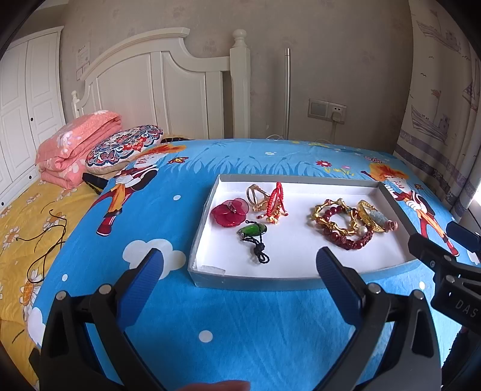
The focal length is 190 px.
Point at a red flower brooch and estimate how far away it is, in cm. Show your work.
Pixel: (229, 211)
Edges: (215, 222), (247, 204)
Span in pixels = √((247 − 215)² + (222 − 204)²) = 37 px
True span ≈ 4.8 cm
Distance = focal length × true span ÷ span in pixels = 190 × 4.8 ÷ 37 = 24.6 cm
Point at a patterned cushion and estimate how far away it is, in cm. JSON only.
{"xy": [123, 147], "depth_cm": 56.7}
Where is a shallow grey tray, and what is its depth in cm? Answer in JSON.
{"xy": [252, 283], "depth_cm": 15.4}
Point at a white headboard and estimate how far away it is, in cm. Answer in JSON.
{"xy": [168, 90], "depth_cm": 77.7}
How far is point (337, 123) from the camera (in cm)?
70.7
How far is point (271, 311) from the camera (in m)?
0.149
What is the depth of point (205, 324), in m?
0.139
